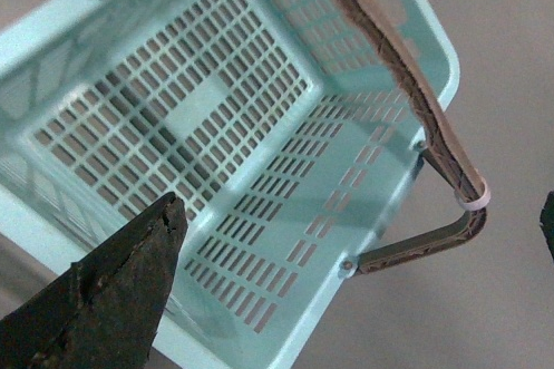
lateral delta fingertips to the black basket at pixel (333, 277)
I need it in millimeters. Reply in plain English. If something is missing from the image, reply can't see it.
can't see it
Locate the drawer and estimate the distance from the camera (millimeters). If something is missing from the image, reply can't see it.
can't see it
Give the pixel coordinates of the basket. If something is missing from the image, reply can't see it.
(431, 59)
